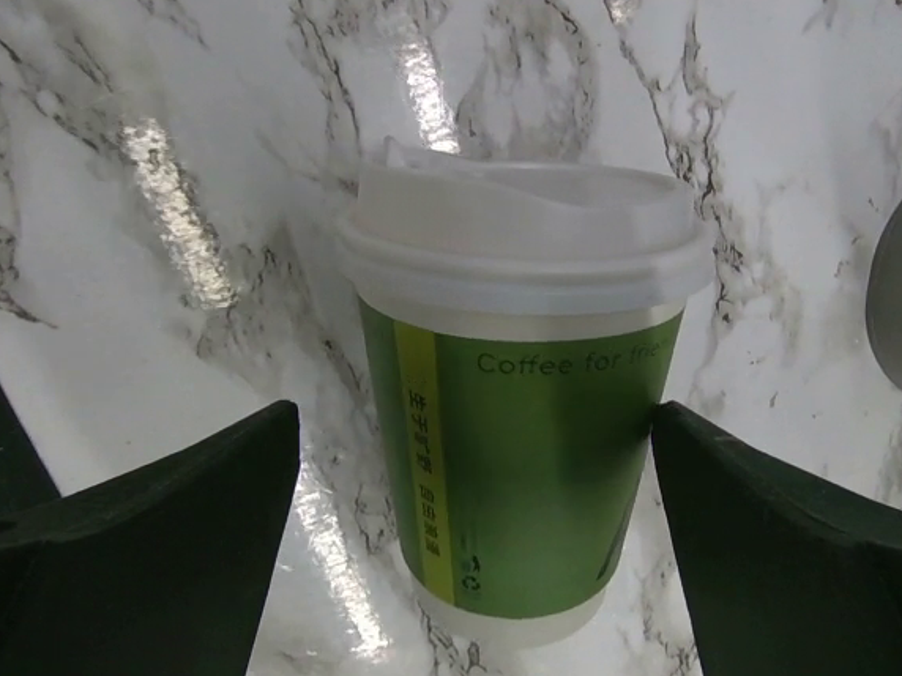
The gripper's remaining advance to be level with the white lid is 1.0 cm.
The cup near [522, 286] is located 4.7 cm from the end effector's fingertips.
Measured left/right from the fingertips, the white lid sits 0.4 cm left.
